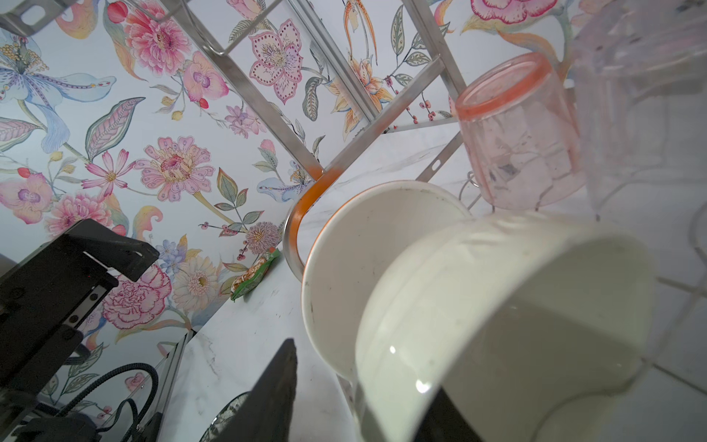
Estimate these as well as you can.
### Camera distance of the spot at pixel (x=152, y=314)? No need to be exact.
Around 62 cm.

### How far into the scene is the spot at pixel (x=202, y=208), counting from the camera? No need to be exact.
Around 62 cm.

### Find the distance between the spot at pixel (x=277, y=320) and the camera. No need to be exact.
Around 40 cm.

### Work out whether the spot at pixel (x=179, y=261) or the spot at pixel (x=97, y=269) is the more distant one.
The spot at pixel (x=179, y=261).

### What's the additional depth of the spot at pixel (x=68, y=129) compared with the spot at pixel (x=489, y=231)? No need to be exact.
Around 43 cm.

